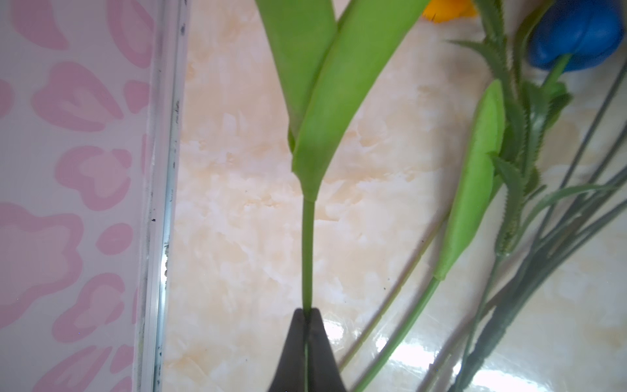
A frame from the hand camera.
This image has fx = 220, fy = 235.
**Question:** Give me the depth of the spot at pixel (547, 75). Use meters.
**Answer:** 0.119 m

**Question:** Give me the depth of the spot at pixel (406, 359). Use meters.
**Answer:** 0.158 m

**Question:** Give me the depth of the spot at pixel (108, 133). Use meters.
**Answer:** 0.216 m

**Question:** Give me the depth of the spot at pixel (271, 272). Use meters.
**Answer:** 0.180 m

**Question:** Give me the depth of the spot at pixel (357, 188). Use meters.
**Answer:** 0.158 m

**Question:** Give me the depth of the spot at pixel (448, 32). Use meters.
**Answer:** 0.136 m

